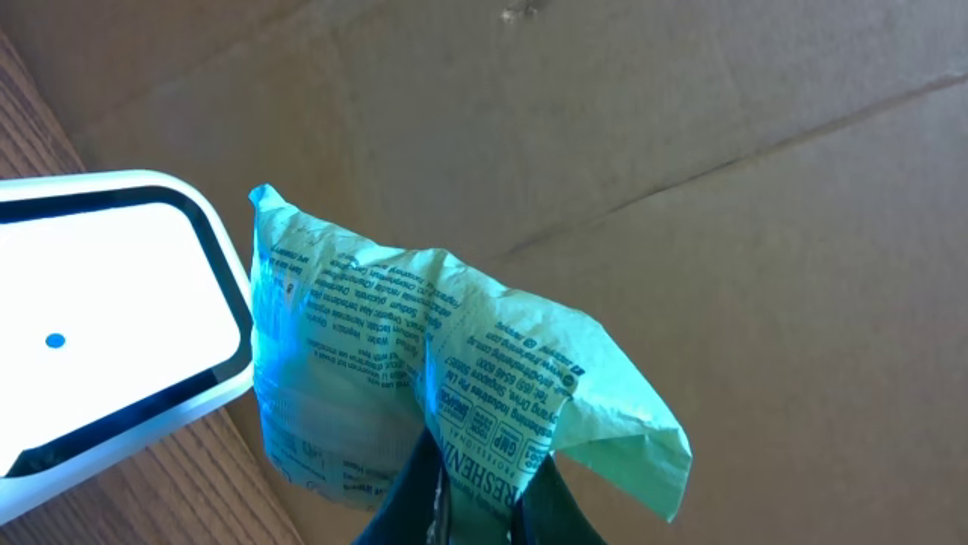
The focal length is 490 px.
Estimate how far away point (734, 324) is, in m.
0.234
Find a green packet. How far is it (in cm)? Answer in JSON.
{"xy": [456, 364], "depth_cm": 8.1}
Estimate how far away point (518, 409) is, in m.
0.075
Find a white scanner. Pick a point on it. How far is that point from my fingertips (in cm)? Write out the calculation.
Where the fingertips would meet: at (478, 450), depth: about 9.5 cm
White scanner: at (106, 305), depth: about 15.2 cm
Ahead = object depth - fingertip depth = 15.2 - 9.5 = 5.7 cm
Right of the fingertips: about -11.6 cm
Down from the fingertips: about -2.4 cm
Straight-line distance = sqrt(ahead^2 + right^2 + down^2) = sqrt(5.7^2 + (-11.6)^2 + (-2.4)^2) = 13.1 cm
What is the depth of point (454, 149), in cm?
23.6
